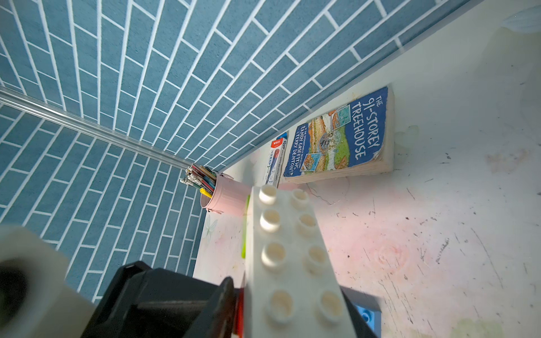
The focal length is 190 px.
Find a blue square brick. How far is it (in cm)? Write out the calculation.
Pixel: (252, 38)
Opposite edges: (227, 71), (259, 28)
Apparent size = √((259 − 227)² + (71 − 28)²) = 54 px
Real size ≈ 11.0 cm
Depth = focal length × real size ÷ apparent size = 190 × 11.0 ÷ 54 = 38.7 cm
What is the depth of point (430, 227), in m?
0.229
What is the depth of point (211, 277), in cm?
60.2
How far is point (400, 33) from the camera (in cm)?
34.1
